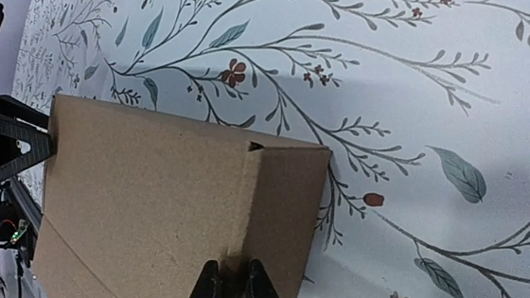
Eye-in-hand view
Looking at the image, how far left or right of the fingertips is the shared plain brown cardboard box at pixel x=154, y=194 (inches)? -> 1.1 inches left
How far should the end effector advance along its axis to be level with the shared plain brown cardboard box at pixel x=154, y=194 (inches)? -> around 1.1 inches
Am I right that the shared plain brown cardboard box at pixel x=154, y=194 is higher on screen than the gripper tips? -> yes
